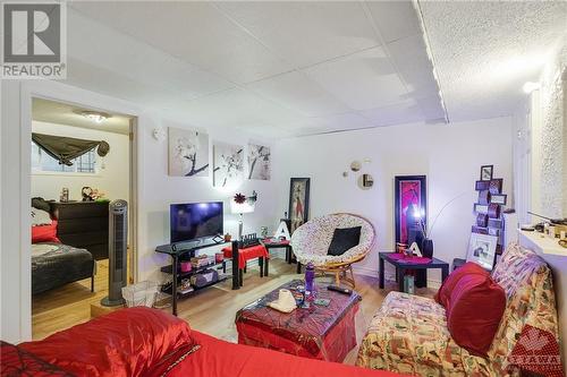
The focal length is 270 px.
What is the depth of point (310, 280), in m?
2.338
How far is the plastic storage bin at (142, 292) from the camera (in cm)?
285.9
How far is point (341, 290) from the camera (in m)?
2.475
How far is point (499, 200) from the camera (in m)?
3.110
